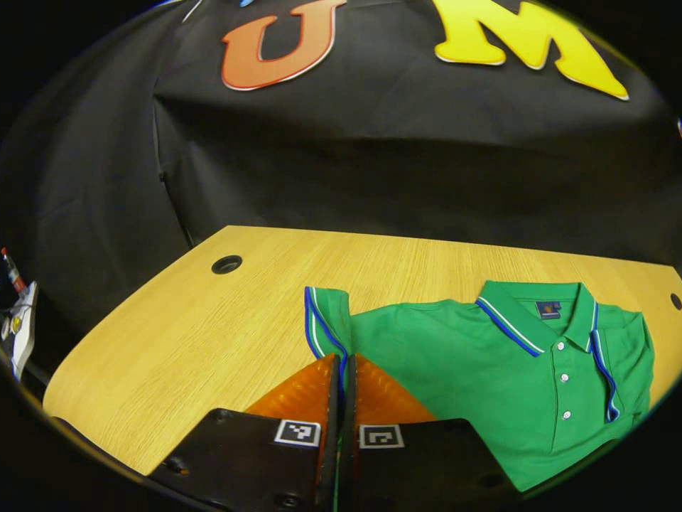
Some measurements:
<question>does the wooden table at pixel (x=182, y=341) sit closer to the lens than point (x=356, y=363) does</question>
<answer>Nope.</answer>
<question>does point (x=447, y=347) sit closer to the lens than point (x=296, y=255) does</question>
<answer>Yep.</answer>
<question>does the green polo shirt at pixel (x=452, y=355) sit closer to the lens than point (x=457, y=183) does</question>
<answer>Yep.</answer>
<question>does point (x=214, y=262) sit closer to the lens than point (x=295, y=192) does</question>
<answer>Yep.</answer>
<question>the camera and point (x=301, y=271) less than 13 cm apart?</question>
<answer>Nope.</answer>
